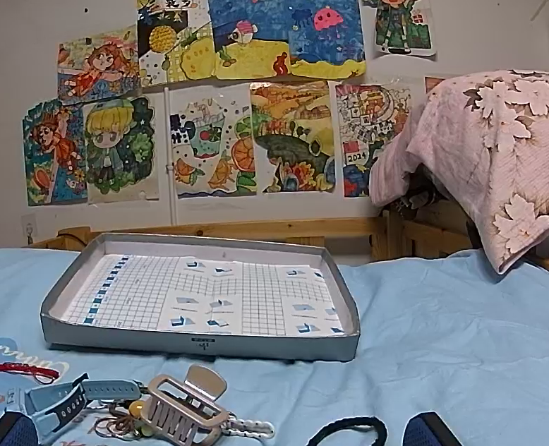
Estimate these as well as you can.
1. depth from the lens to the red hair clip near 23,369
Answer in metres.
Roughly 0.364 m.
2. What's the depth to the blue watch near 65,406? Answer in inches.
Roughly 11.3 in.
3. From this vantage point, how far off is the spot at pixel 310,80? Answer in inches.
Roughly 54.4 in.
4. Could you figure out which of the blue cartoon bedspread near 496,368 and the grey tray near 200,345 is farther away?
The grey tray.
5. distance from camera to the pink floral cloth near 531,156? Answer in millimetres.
Roughly 605 mm.
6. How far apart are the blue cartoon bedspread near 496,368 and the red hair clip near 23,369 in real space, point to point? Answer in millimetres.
Roughly 443 mm.
